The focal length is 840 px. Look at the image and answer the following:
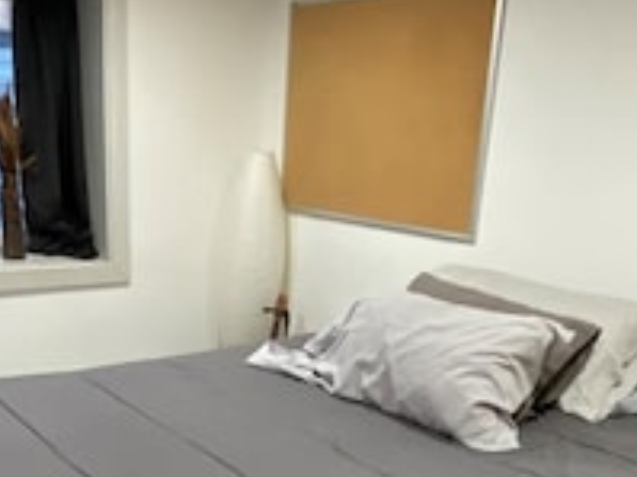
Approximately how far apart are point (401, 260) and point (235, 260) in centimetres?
80

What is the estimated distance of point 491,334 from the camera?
87.9 inches

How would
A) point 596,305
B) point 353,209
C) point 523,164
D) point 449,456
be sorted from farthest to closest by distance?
point 353,209 > point 523,164 > point 596,305 > point 449,456

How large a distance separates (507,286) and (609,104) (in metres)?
0.65

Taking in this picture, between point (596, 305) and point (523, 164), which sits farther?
point (523, 164)

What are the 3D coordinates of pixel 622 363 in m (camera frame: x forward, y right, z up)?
(2.40, 0.86, -0.37)

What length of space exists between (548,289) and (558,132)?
22.1 inches

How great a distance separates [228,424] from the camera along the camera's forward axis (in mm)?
2057

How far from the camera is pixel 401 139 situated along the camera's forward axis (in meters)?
3.40

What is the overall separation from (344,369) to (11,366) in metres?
1.76

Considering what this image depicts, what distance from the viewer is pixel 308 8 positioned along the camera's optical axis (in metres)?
3.80

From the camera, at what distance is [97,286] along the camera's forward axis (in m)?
3.66

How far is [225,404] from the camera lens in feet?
7.23

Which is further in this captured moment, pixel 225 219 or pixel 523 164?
pixel 225 219

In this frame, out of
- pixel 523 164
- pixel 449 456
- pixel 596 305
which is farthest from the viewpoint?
pixel 523 164

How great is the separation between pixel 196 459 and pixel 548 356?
3.38ft

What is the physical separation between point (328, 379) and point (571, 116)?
1.20 meters

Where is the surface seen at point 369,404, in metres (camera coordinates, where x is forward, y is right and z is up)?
(2.29, 0.14, -0.47)

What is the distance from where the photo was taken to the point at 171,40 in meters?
3.71

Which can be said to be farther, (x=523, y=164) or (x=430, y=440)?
(x=523, y=164)

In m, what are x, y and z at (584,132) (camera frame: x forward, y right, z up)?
(2.83, 0.85, 0.32)

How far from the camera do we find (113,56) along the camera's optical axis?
11.7ft

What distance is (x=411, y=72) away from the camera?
335 centimetres
